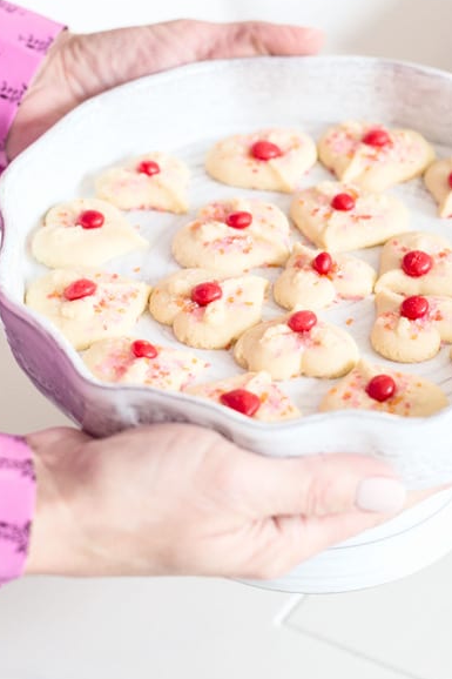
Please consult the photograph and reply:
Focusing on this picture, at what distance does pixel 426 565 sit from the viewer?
0.87 meters

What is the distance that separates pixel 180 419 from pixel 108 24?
2.75ft

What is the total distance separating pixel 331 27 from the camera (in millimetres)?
1847

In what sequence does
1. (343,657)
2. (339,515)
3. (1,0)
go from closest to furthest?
1. (339,515)
2. (343,657)
3. (1,0)

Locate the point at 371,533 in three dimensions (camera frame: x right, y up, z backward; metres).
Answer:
(0.08, -0.10, -0.82)

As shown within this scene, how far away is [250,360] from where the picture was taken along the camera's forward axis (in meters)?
0.84

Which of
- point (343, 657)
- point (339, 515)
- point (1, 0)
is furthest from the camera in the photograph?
point (1, 0)

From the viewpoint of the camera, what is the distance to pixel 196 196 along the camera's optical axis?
976 millimetres

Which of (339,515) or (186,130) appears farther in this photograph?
(186,130)

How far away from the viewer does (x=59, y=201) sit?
0.95 m

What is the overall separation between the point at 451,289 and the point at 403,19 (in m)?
1.10

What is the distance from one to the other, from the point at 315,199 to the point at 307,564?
240 mm

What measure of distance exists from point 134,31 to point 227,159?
136 millimetres

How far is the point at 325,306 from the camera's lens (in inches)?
34.9

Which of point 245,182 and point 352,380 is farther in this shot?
point 245,182

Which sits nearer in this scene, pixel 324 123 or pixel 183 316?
pixel 183 316

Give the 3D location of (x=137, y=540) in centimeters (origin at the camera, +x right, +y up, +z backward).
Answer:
(-4, -10, -76)

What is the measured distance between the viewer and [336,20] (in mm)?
1850

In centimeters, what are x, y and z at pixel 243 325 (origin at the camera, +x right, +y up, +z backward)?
(1, 1, -86)

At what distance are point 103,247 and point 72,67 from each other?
0.69 ft

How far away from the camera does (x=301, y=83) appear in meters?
1.01

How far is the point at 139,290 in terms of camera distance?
882 millimetres
